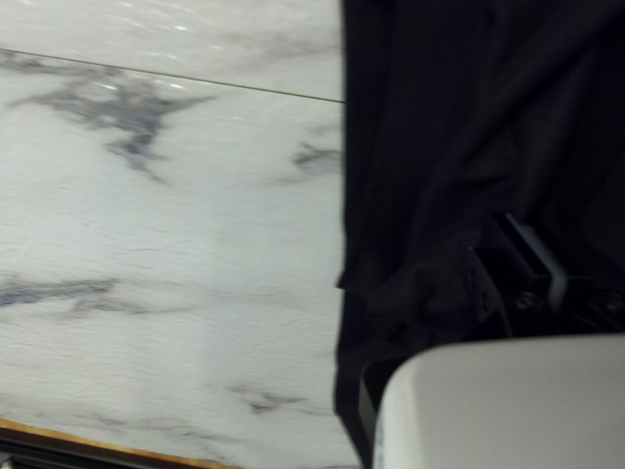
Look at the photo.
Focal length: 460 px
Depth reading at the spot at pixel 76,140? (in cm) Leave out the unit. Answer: 23.3
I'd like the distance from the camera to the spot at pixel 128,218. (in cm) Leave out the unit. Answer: 25.0
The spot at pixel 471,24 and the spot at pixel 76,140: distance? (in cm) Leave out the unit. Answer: 19.3
